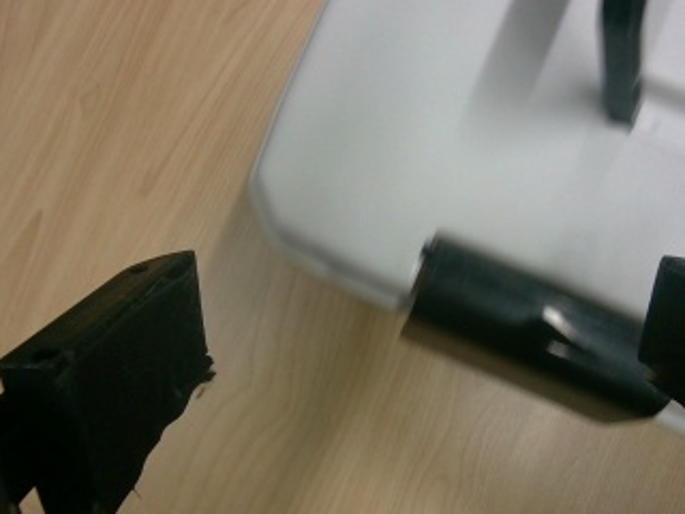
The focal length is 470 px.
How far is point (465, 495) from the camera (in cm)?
25.3
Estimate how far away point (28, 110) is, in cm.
28.6
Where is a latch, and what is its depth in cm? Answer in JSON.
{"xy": [531, 339], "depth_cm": 11.1}
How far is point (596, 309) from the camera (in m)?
0.11
